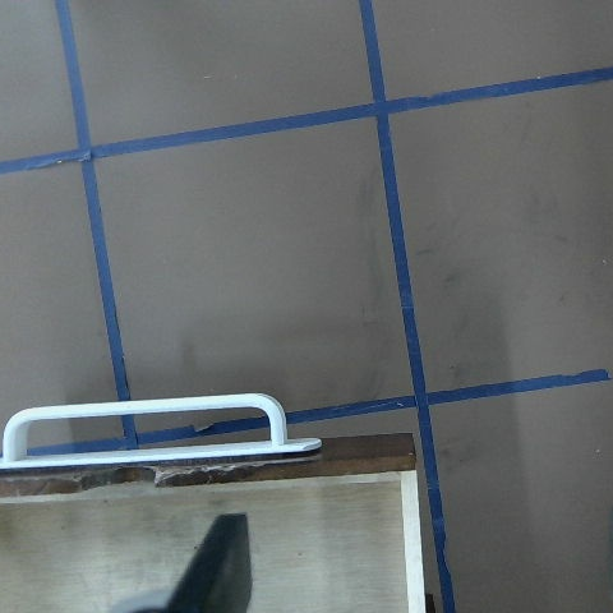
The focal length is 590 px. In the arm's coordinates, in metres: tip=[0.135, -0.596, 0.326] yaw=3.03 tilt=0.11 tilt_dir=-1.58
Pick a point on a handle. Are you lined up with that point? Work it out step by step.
Handle: pixel (15, 433)
Spot straight below the gripper: (404, 380)
Error right in the picture ≈ -0.232 m
Error up in the picture ≈ -0.009 m
Picture right, in the arm's axes = (cos(yaw), sin(yaw)) = (cos(3.03), sin(3.03)) = (-0.994, 0.111)
Picture up, in the arm's axes = (-sin(yaw), cos(yaw)) = (-0.111, -0.994)
Move = error right · picture right + error up · picture up = -0.232 · (-0.994, 0.111) + (-0.009) · (-0.111, -0.994) = (0.232, -0.017) m
Goal = tip + move = (0.135, -0.596) + (0.232, -0.017) = (0.367, -0.613) m
Length of the move = √(0.232² + (-0.017)²) = 0.233 m
Lined up (within 0.02 m)? 0.233 ≥ 0.02, so no
